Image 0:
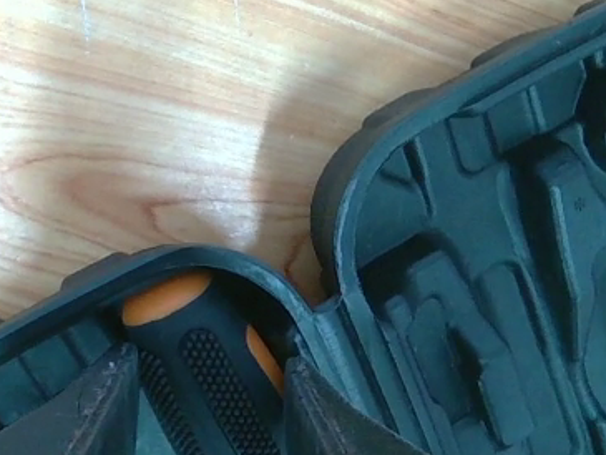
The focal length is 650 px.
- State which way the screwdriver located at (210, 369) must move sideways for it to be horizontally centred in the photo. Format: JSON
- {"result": "right"}
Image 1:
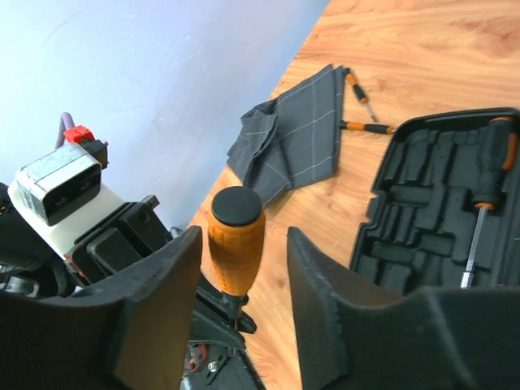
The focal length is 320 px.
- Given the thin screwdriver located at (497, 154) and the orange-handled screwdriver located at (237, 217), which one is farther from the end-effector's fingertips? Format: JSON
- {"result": "thin screwdriver"}
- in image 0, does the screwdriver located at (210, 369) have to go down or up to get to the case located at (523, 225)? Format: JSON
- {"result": "up"}
